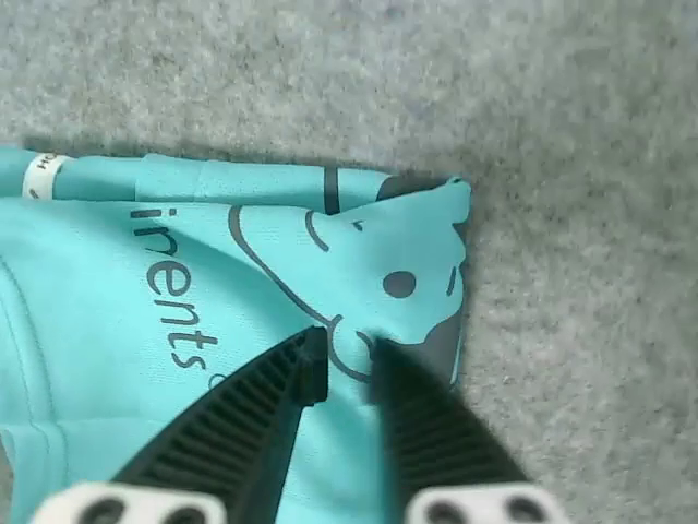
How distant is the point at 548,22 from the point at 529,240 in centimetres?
6.9

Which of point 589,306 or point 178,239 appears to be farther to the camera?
point 589,306

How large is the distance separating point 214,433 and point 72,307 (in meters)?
0.09

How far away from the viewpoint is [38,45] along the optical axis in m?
0.17

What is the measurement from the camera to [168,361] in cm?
15.4

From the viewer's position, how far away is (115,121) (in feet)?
0.57

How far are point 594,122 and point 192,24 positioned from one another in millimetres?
136

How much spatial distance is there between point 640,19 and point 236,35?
128mm

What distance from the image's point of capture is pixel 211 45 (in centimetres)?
16.5

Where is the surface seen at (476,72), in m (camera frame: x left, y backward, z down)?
(-0.037, -0.159, -0.061)

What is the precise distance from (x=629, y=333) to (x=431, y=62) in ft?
0.38

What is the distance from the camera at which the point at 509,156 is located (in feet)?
0.54

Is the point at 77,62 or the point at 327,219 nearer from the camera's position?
the point at 327,219

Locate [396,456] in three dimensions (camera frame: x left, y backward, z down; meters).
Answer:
(-0.006, -0.086, 0.034)

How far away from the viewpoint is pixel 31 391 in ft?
0.52

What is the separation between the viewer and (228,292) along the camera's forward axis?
14.7 centimetres

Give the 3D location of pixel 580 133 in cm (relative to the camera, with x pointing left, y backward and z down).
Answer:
(-7.1, -16.0, -4.2)

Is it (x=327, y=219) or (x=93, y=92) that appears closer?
(x=327, y=219)

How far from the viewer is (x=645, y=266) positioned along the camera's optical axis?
16.7 centimetres

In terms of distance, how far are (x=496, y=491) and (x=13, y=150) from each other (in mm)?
182

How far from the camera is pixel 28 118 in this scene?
0.578 feet
